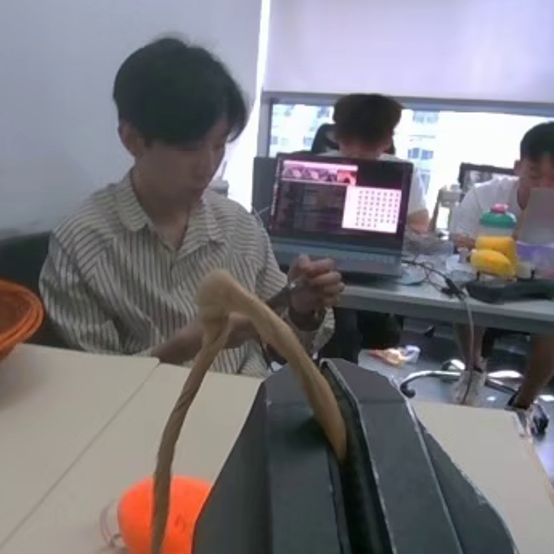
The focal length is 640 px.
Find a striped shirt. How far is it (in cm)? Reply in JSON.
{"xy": [116, 286], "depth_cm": 101.8}
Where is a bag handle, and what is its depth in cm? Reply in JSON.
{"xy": [264, 318], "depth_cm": 8.8}
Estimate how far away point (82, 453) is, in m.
0.572
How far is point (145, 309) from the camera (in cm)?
103.5
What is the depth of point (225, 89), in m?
0.927
